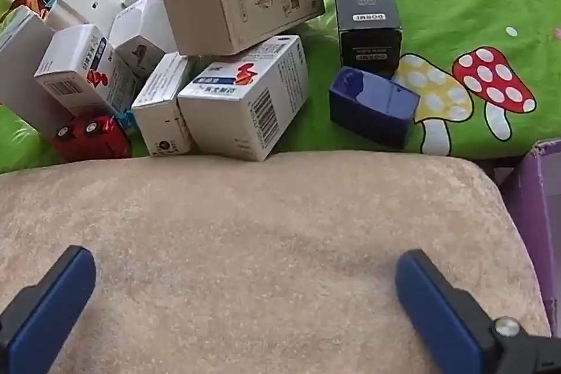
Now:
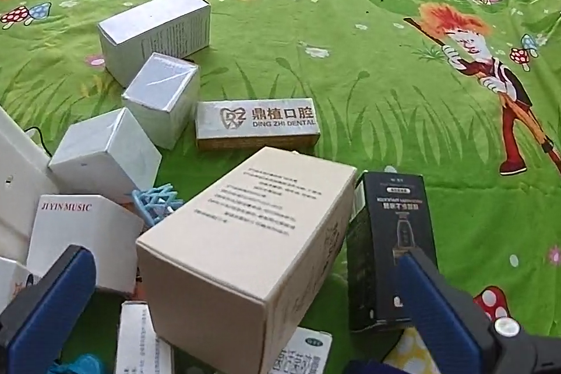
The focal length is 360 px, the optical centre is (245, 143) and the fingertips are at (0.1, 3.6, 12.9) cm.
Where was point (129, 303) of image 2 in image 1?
[167, 54]
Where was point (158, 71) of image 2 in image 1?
out of view
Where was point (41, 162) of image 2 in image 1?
[117, 1]
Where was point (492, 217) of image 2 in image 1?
[482, 0]
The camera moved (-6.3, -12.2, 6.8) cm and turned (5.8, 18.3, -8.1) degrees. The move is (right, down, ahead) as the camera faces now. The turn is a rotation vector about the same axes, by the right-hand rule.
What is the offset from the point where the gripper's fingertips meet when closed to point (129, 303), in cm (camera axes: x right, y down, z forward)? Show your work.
Same point in image 1: (167, 54)
Lens distortion: too large to triangulate
Depth ≈ 14.4 cm
Right of the camera ≈ -5.2 cm
Down from the camera ≈ 7.2 cm
From the fingertips = (right, down, depth) - fingertips = (-5.2, 7.2, 14.4) - (0.1, 3.6, 12.9) = (-5.3, 3.6, 1.5) cm
Would the fingertips close on that exact spot? no
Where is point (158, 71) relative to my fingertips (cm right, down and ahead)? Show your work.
Same point in image 1: out of view, so can't triangulate
Depth ≈ 21.4 cm
Right of the camera ≈ -5.4 cm
Down from the camera ≈ -4.4 cm
From the fingertips = (right, down, depth) - fingertips = (-5.4, -4.4, 21.4) - (0.1, 3.6, 12.9) = (-5.5, -8.0, 8.5) cm
Would the fingertips close on that exact spot? no
